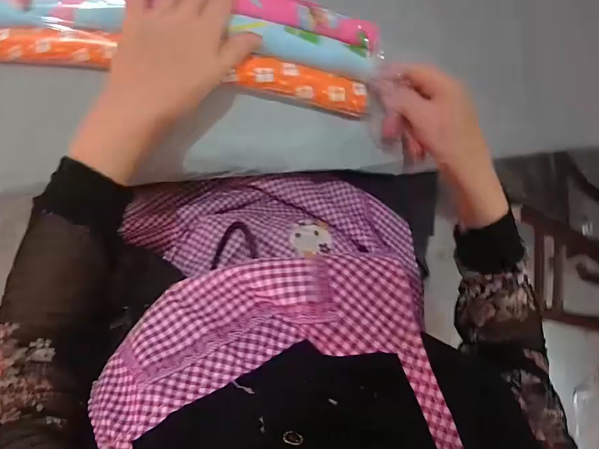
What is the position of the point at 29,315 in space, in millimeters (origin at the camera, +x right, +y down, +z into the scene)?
(-197, 66, 256)

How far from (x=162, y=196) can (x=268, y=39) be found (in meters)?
0.197

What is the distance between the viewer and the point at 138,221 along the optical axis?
0.384 metres

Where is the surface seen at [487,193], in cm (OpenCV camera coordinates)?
(15.7, -2.8, 31.9)

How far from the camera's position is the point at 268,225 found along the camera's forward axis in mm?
401

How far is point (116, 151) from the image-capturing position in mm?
276

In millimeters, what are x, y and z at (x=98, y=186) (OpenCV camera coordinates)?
(-146, -31, 281)

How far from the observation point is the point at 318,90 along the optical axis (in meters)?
0.346

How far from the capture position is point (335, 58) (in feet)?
1.126

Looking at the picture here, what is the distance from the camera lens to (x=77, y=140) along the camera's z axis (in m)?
0.277

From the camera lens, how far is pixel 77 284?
10.41 inches

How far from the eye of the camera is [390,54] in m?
0.357

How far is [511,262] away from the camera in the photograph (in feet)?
1.215

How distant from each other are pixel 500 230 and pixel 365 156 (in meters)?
0.153
